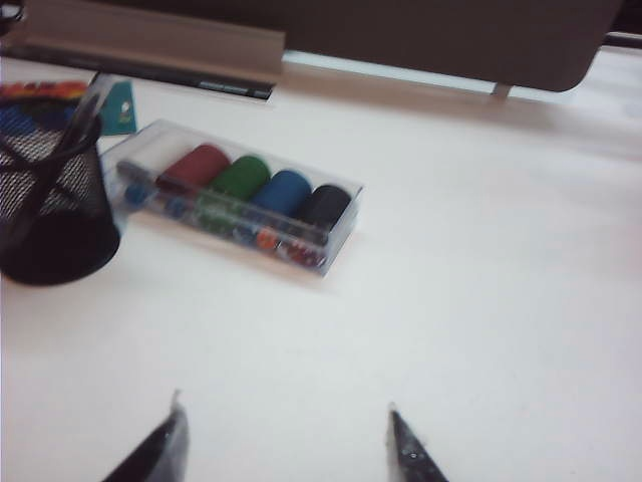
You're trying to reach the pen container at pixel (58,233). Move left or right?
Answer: left
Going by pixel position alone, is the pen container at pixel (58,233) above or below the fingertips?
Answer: above
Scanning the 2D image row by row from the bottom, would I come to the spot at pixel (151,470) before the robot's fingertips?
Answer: yes
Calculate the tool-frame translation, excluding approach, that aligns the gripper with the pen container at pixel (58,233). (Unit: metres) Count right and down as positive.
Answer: -0.175, 0.075
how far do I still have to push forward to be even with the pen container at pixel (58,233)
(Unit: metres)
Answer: 0.198
